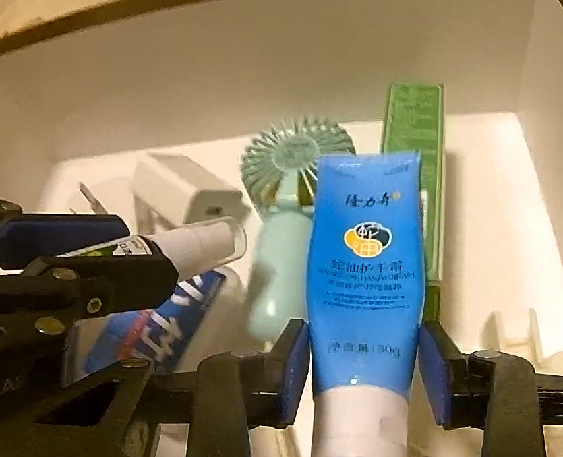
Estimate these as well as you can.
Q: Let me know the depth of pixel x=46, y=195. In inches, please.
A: It's about 13.6 inches away.
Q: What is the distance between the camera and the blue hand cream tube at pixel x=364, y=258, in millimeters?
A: Roughly 157 millimeters from the viewpoint.
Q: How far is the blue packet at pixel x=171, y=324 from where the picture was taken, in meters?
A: About 0.231 meters.
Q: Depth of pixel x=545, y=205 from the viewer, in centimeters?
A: It's roughly 25.2 centimeters from the lens.
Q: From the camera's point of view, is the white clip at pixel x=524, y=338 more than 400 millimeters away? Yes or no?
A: no
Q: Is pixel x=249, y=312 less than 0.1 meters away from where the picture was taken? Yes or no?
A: no
